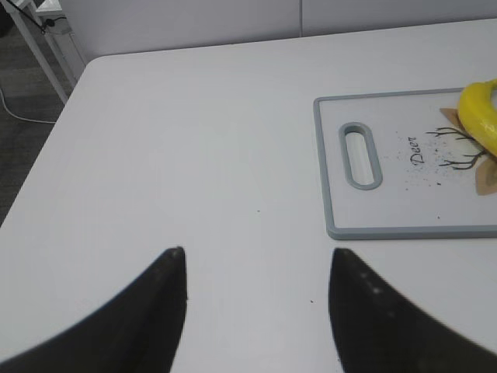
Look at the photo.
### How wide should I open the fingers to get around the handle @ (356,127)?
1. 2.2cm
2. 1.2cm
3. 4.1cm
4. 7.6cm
3. 4.1cm

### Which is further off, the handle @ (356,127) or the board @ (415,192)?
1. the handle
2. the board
1. the handle

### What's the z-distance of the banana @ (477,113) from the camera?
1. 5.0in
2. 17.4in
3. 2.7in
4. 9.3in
2. 17.4in

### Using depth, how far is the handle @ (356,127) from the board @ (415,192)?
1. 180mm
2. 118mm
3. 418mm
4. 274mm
2. 118mm

